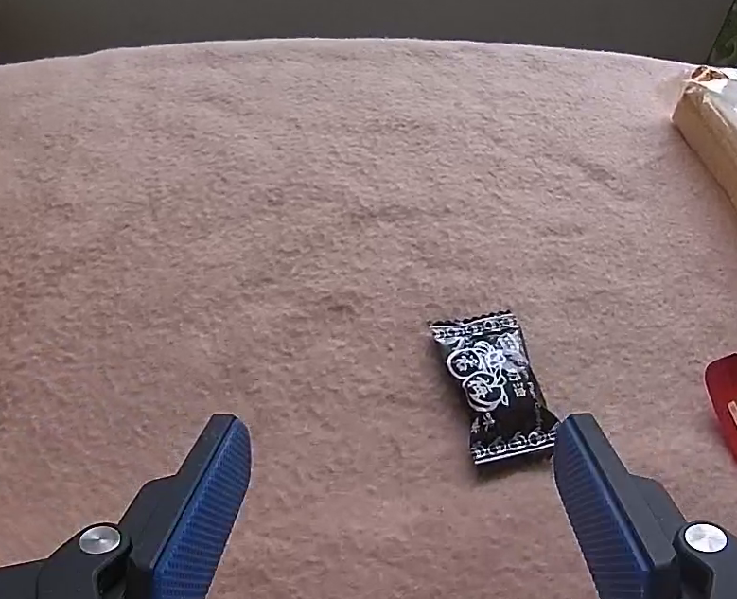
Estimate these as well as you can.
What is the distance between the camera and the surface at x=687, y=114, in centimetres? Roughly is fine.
25 cm.
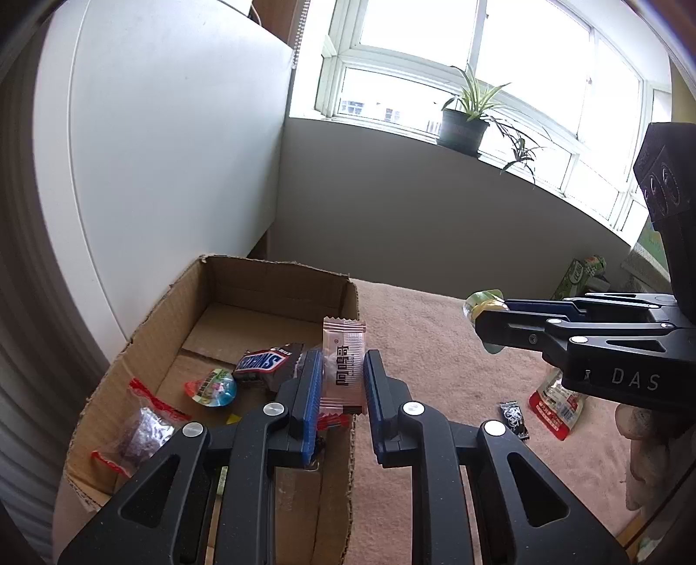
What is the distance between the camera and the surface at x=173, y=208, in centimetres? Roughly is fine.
28 cm.
